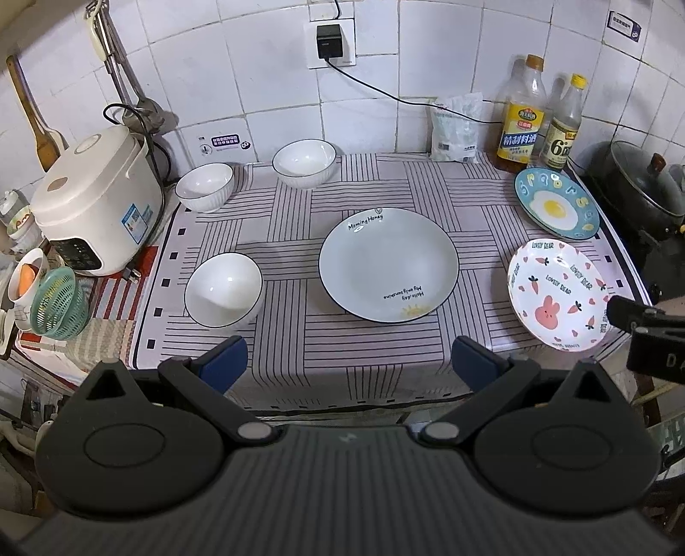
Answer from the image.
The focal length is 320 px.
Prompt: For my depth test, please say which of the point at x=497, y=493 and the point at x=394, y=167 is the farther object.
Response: The point at x=394, y=167.

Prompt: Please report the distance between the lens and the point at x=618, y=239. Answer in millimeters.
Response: Roughly 480 millimetres.

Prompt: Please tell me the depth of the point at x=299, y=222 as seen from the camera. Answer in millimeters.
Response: Roughly 541 millimetres.

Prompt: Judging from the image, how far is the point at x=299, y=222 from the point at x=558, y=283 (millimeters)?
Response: Roughly 444 millimetres.

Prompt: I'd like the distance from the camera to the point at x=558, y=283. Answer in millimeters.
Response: Roughly 429 millimetres.

